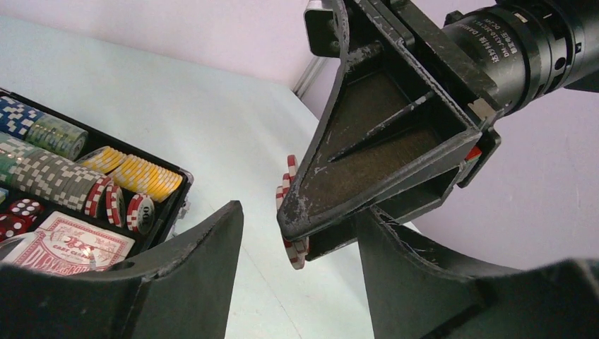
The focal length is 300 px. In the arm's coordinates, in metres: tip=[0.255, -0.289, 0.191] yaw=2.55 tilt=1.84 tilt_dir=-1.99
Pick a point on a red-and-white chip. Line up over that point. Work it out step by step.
Red-and-white chip: at (140, 211)
Going straight down, the gripper lands at: (296, 206)
Gap right in the image ≈ -0.078 m
Gap up in the image ≈ 0.093 m
Image right, in the arm's axes = (cos(yaw), sin(yaw)) = (cos(2.55), sin(2.55)) = (-0.830, 0.558)
Image up, in the arm's axes = (-sin(yaw), cos(yaw)) = (-0.558, -0.830)
Move = gap right * image right + gap up * image up = -0.078 * (-0.830, 0.558) + 0.093 * (-0.558, -0.830) = (0.013, -0.121) m
New position = tip + move = (0.255, -0.289) + (0.013, -0.121) = (0.268, -0.410) m
Distance to move = sqrt(0.013^2 + (-0.121)^2) = 0.122 m
Lined up before moving (within 0.02 m)? 0.122 >= 0.02, so no
